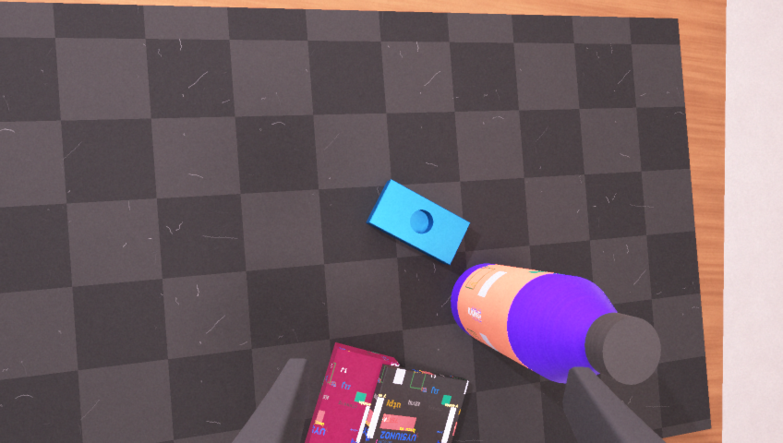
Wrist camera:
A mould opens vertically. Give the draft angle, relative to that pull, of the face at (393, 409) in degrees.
72°.
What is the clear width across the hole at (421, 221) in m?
0.018 metres.
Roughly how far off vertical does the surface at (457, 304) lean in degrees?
0°.
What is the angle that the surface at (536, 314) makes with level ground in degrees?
63°.
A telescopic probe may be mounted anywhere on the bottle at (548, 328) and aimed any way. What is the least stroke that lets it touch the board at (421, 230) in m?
0.016 metres.
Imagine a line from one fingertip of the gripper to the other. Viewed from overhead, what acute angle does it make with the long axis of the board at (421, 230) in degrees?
25°.
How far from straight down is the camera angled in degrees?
12°.
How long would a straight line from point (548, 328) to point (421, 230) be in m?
0.136 metres.
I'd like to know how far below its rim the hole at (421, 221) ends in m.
0.012 metres.
